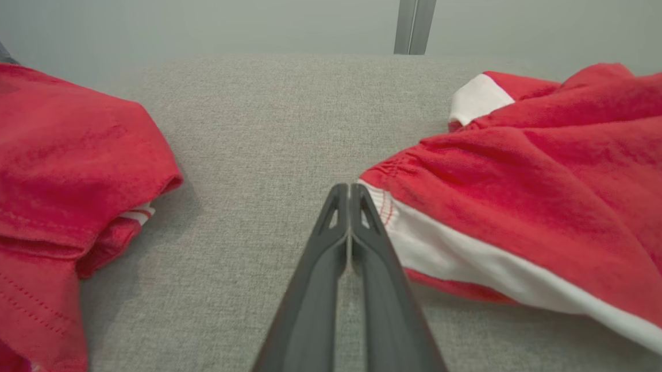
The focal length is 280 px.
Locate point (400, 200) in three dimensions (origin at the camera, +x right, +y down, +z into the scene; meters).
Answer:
(0.029, 0.006, 0.116)

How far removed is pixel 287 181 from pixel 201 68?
22.3cm

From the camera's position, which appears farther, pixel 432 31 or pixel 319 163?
pixel 432 31

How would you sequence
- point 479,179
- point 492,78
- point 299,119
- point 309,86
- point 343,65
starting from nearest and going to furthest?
point 479,179, point 492,78, point 299,119, point 309,86, point 343,65

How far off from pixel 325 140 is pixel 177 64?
0.25 m

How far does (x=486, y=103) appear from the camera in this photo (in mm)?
169

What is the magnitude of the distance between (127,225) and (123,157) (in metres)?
0.04

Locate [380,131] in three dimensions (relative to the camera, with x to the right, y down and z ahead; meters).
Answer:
(0.039, -0.043, 0.218)

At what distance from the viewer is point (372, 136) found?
8.43 inches

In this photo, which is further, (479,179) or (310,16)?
(310,16)

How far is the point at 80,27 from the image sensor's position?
0.63m

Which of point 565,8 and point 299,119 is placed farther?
point 565,8

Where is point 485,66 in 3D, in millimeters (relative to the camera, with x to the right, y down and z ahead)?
(171, -133, 299)

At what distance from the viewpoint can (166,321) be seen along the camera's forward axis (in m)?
0.14

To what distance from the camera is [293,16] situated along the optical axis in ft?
1.93

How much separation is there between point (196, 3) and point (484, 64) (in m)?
0.59

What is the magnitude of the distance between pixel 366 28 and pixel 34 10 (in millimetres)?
758

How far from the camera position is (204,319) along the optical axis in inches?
5.31

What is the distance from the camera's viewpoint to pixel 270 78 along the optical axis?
0.949 feet

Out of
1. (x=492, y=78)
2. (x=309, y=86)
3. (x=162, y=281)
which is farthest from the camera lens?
(x=309, y=86)

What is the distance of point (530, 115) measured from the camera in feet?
0.42

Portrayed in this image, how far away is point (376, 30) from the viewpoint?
59.6cm

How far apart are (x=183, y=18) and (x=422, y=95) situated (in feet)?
2.00
